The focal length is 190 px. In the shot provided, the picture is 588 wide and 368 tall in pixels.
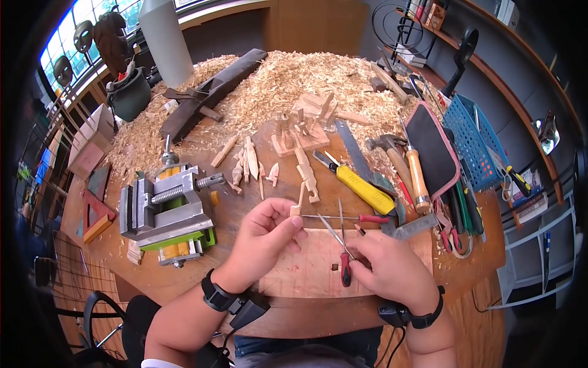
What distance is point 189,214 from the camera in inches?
8.37

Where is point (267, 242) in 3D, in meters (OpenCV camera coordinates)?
(-0.039, 0.070, 0.215)

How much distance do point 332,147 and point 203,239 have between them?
12.28 inches

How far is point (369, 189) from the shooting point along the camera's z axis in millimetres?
327

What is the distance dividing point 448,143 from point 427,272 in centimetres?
22.5

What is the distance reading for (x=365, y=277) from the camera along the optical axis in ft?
0.735

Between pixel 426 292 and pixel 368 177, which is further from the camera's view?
pixel 368 177

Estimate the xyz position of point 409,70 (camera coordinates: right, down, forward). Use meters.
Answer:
(0.441, -0.462, 0.569)

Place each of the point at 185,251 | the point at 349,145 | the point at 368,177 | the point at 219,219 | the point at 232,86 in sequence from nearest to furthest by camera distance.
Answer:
the point at 185,251 → the point at 219,219 → the point at 368,177 → the point at 349,145 → the point at 232,86

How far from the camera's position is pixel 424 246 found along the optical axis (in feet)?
0.957

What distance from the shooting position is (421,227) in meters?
0.303

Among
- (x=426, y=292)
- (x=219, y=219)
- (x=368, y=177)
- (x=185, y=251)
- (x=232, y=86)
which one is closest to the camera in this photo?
(x=426, y=292)

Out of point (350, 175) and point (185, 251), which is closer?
point (185, 251)

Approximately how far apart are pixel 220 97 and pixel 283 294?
48.8cm

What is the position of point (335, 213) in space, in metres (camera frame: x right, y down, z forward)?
(0.061, 0.052, 0.329)

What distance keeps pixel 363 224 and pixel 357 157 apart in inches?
5.46

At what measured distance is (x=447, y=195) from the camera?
34.1cm

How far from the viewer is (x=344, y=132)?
40.7 cm

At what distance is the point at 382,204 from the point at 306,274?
0.175 metres

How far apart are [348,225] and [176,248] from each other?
0.292m

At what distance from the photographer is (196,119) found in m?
0.401

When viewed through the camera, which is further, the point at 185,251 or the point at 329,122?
the point at 329,122

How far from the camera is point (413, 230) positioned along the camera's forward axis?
300mm
